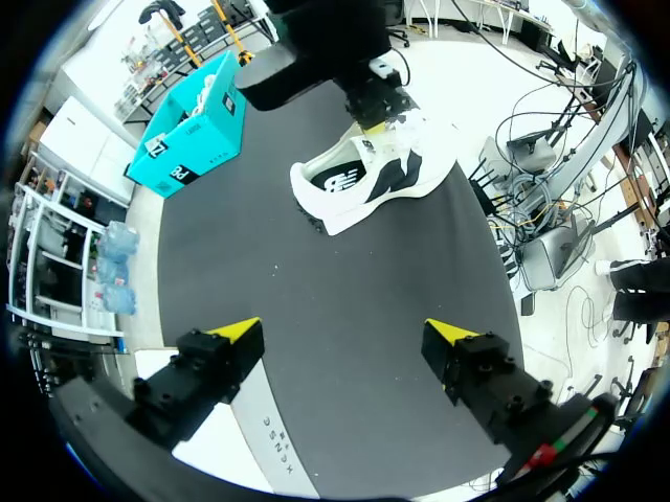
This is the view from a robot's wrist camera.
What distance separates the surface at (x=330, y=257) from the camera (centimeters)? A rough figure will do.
33 centimeters
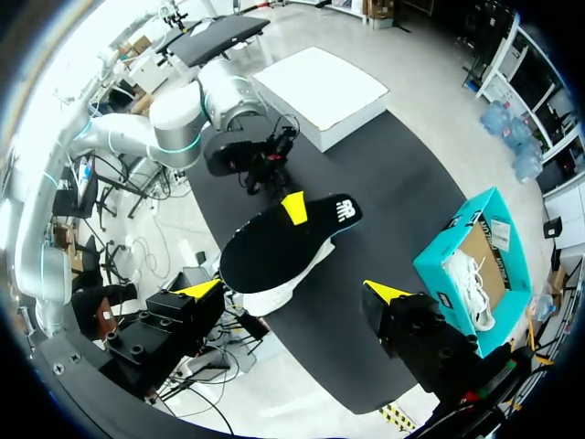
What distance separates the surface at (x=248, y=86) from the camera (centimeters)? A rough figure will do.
29 centimeters
